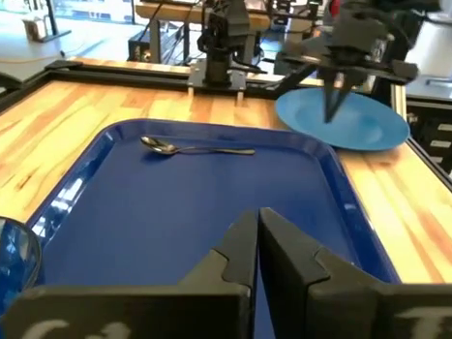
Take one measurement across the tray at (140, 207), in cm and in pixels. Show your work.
Actual size ≈ 35.1 cm
Edge pixels: (41, 204), (357, 200)
Size in pixels = √((357 − 41)² + (204 − 200)²) = 316 px
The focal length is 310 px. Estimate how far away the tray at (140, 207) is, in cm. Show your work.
Depth = focal length × actual size / size in pixels = 310 × 35.1 / 316 = 34.4 cm
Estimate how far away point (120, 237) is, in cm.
32.3
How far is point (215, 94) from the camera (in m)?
0.691
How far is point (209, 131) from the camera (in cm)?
49.9
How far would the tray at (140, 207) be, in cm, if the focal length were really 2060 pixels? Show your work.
Depth = focal length × actual size / size in pixels = 2060 × 35.1 / 316 = 228.8 cm
